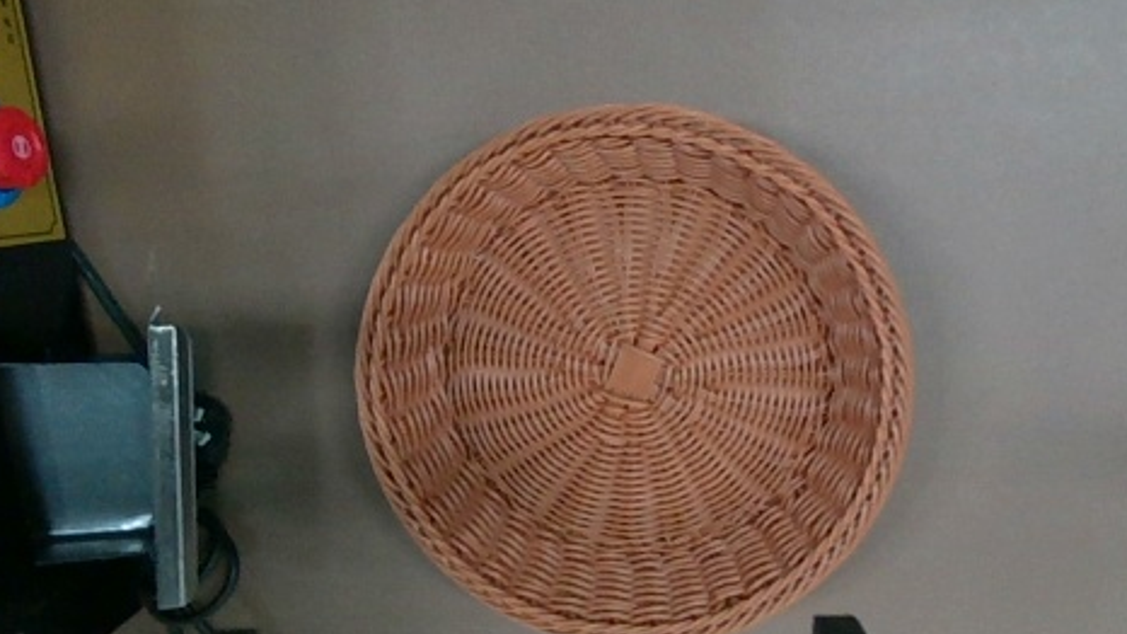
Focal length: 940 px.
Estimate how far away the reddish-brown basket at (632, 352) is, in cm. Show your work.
Actual span ≈ 29.2 cm
Opposite edges: (356, 377), (910, 377)
Apparent span = 910 − 356 = 554 px
Depth = focal length × actual span ÷ apparent span = 940 × 29.2 ÷ 554 = 49.5 cm
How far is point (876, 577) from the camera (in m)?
0.567
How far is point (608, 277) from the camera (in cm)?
52.7
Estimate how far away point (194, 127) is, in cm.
53.9
